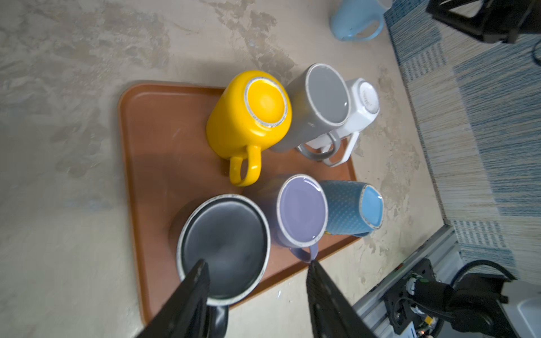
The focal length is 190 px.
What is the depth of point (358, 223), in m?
0.233
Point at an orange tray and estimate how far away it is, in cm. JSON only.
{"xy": [175, 170], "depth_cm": 23.6}
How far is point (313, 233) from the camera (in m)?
0.211
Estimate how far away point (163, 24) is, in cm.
26.6
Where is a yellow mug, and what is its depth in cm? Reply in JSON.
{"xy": [248, 122], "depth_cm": 18.7}
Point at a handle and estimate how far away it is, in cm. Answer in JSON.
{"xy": [252, 149], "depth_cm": 20.1}
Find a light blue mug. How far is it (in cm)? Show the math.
Pixel: (357, 13)
Edge pixels: (330, 20), (384, 20)
Span in the image = 384 - 330 = 54 px
Actual span ≈ 11.4 cm
Depth = focal length · actual span / span in the image = 190 · 11.4 / 54 = 40.1 cm
